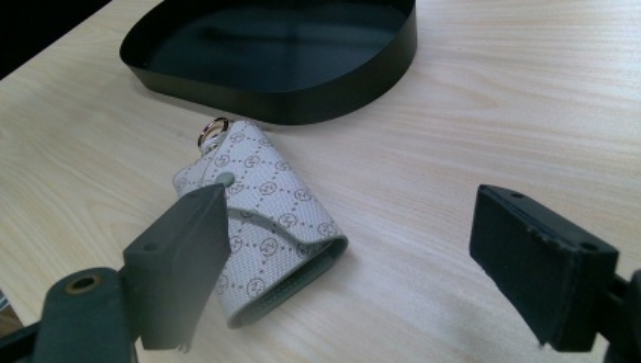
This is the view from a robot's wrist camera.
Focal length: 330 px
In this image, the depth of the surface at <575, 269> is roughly 0.06 meters.
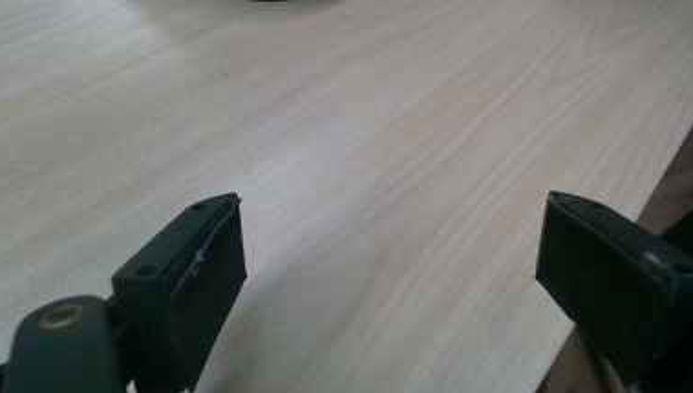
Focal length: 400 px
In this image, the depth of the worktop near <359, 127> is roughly 0.17 meters.
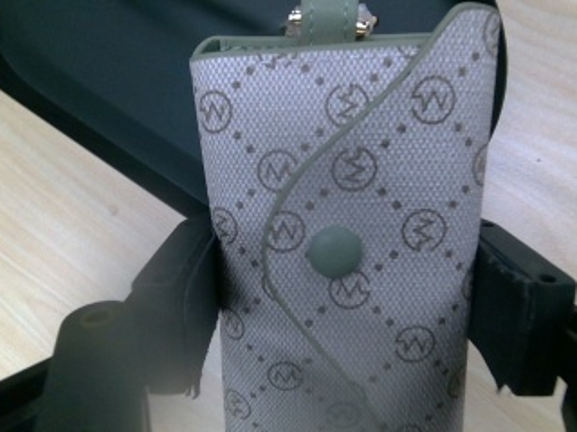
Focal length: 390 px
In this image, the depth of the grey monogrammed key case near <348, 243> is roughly 0.07 meters.
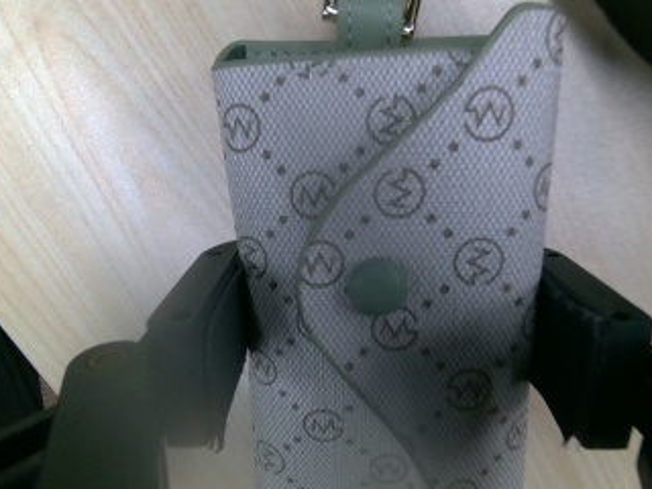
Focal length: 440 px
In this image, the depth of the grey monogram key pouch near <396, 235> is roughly 0.07 meters.
